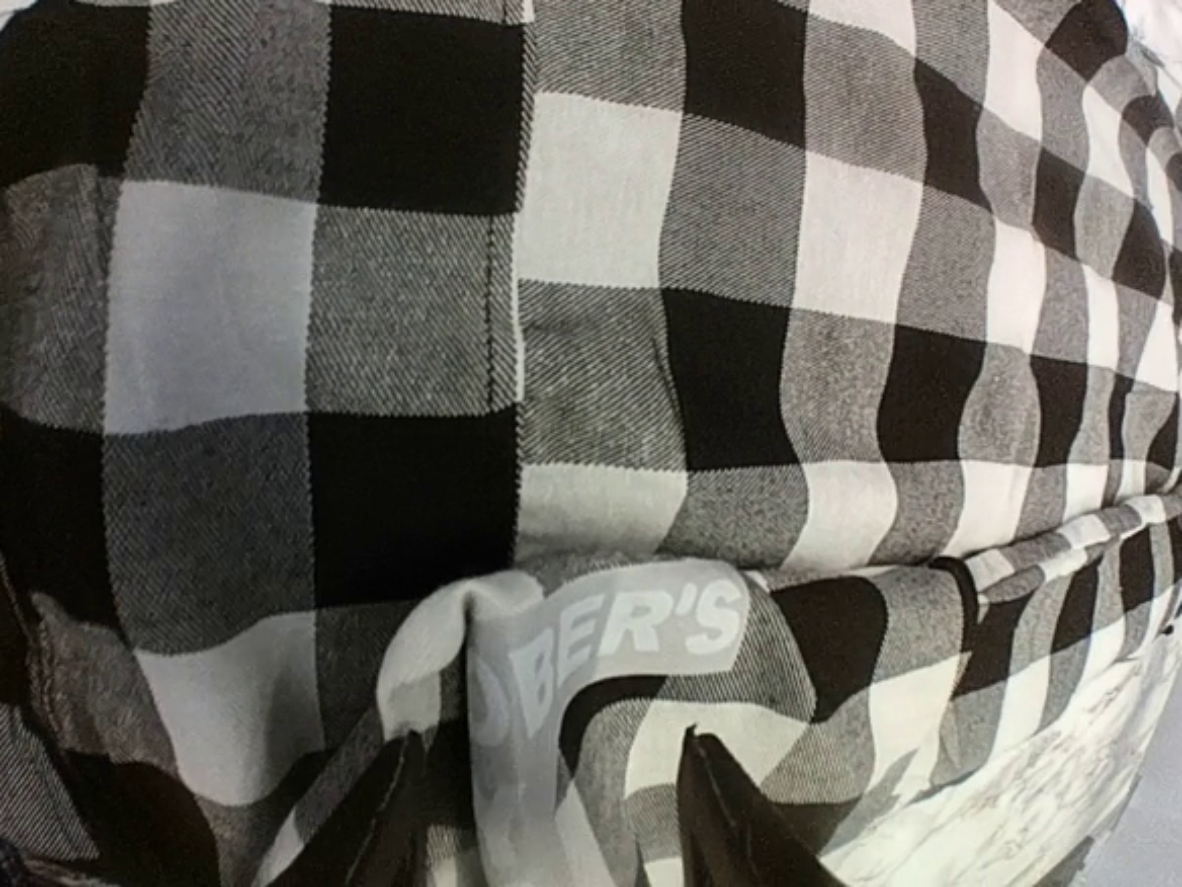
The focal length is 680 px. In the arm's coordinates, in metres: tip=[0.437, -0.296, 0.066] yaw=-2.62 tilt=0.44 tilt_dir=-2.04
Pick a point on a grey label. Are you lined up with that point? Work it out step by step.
Grey label: pixel (634, 634)
Going straight down, the gripper lands at: (514, 707)
Error right in the image: about 0.028 m
Error up in the image: about 0.004 m
Image right, in the arm's axes = (cos(yaw), sin(yaw)) = (cos(-2.62), sin(-2.62)) = (-0.867, -0.498)
Image up, in the arm's axes = (-sin(yaw), cos(yaw)) = (0.498, -0.867)
Move = error right * image right + error up * image up = 0.028 * (-0.867, -0.498) + 0.004 * (0.498, -0.867) = (-0.022, -0.017) m
Target = tip + move = (0.437, -0.296) + (-0.022, -0.017) = (0.415, -0.313) m
Length of the move = sqrt((-0.022)^2 + (-0.017)^2) = 0.028 m
Lined up (within 0.02 m)? 0.028 >= 0.02, so no
